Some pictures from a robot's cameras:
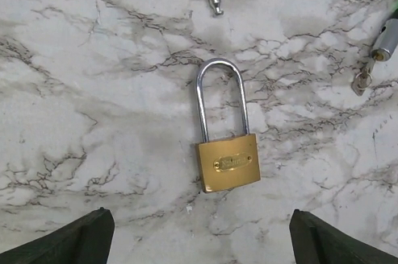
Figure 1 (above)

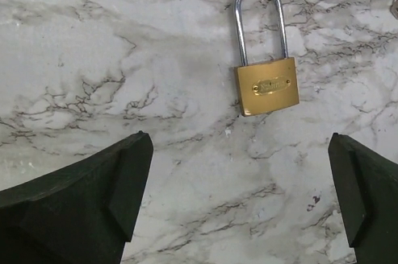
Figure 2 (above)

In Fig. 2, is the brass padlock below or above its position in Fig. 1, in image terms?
Above
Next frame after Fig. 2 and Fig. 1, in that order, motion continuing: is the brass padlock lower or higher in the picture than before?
Lower
